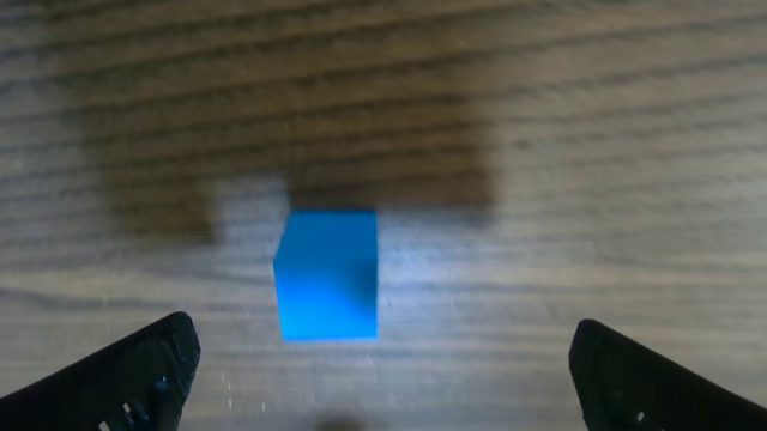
Operator: How wide does the blue cube measure?
Robot: Roughly 1.0 inches.
Operator: Estimate the camera's range to the blue cube.
Robot: I'd say 3.9 inches.
